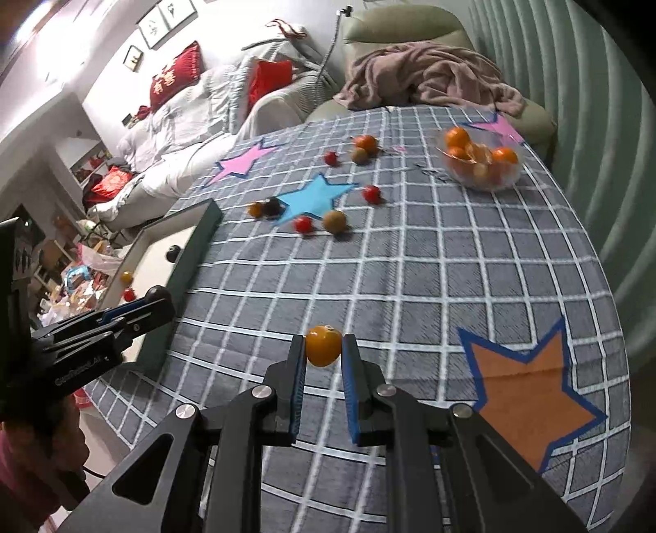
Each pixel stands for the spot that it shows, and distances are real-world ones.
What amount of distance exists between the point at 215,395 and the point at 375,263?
19.3cm

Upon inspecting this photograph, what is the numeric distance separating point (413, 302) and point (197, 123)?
209.3 cm

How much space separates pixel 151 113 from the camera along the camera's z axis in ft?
5.14

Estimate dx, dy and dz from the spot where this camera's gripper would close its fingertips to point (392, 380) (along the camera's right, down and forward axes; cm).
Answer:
(4.9, 3.4, 3.4)

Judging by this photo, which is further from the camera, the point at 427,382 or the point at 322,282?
the point at 322,282

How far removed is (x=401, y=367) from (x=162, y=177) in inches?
70.63

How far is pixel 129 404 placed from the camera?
211 mm

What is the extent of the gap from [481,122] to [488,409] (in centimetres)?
52.7

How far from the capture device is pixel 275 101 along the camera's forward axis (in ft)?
2.67

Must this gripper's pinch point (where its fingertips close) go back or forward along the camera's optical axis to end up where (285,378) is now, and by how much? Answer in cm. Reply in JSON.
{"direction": "back", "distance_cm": 4.8}

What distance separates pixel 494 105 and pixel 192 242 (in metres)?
0.98

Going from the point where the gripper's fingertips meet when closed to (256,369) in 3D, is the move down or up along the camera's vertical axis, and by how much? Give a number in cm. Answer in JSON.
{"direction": "down", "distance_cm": 4.0}

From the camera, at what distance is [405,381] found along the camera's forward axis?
0.16m

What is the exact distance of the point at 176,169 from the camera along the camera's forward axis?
50.19 inches

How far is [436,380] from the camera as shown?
15.4 cm

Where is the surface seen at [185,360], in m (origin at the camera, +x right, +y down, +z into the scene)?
(-0.144, 0.084, 0.230)

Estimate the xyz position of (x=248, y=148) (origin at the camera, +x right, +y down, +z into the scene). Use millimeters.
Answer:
(-202, -361, 603)

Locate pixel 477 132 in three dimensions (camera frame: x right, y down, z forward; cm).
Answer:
(21.8, -20.8, 25.9)

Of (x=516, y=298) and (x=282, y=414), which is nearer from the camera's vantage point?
(x=282, y=414)

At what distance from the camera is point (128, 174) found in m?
1.94

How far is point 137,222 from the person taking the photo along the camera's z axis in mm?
1824

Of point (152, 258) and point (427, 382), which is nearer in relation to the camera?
point (427, 382)

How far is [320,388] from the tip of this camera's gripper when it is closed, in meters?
0.07

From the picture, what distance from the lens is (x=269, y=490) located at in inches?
5.25

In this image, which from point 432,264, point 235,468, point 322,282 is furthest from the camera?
point 322,282

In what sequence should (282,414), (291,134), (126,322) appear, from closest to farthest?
(282,414) < (126,322) < (291,134)

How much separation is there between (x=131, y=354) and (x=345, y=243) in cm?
31.2
